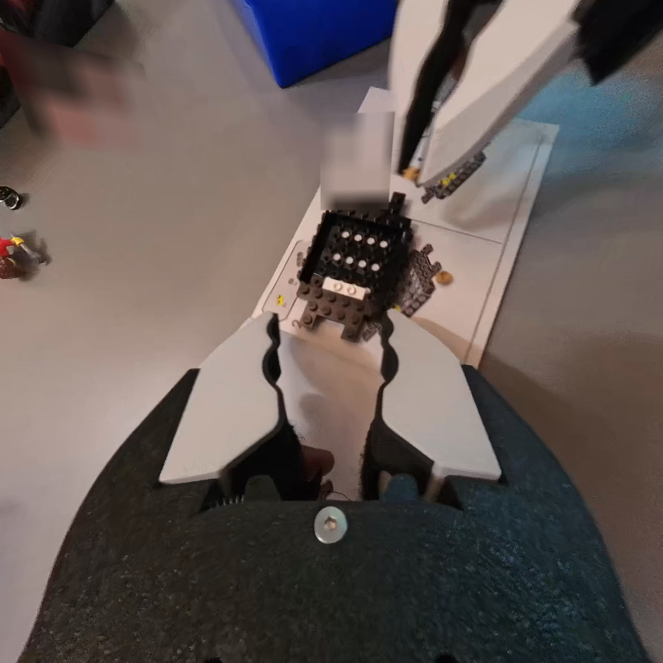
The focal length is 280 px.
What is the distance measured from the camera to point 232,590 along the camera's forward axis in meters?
0.043

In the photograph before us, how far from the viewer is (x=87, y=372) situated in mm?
172

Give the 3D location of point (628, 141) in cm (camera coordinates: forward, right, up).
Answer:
(17.0, 18.1, 11.6)

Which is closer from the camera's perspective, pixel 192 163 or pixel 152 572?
pixel 152 572

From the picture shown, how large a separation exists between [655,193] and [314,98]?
227 mm

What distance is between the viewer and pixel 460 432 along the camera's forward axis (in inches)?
2.76

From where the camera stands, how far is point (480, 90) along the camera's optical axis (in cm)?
9.3

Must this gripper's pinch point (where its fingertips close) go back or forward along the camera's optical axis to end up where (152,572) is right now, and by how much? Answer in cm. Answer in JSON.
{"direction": "back", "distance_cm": 10.0}

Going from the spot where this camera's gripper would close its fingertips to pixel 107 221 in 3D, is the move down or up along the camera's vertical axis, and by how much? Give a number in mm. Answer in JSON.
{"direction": "up", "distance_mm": 72}

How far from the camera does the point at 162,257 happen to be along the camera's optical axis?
7.42 inches

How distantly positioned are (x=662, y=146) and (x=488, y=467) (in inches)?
9.41

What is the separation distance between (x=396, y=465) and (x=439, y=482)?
0.012 m

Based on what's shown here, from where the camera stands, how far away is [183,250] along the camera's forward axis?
188 mm

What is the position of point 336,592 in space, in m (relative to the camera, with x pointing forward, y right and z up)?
(0.042, 0.001, -0.040)

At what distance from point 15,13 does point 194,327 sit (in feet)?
1.004

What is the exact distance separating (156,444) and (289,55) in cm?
26.1

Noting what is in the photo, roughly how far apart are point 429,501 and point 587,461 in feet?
0.381

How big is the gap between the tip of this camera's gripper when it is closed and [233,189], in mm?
126

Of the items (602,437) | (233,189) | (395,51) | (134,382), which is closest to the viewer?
(395,51)

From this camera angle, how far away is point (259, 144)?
0.671ft

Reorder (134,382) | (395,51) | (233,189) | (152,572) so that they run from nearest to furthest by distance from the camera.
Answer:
1. (152,572)
2. (395,51)
3. (134,382)
4. (233,189)

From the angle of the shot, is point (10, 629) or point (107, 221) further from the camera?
point (107, 221)

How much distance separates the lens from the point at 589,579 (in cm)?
4.6

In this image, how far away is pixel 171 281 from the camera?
182 mm

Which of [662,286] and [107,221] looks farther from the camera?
[107,221]

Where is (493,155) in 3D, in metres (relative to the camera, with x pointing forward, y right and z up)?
(0.177, 0.103, 0.112)

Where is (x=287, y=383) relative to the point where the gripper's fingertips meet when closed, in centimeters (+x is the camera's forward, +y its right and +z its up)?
(1.1, -2.4, -3.7)
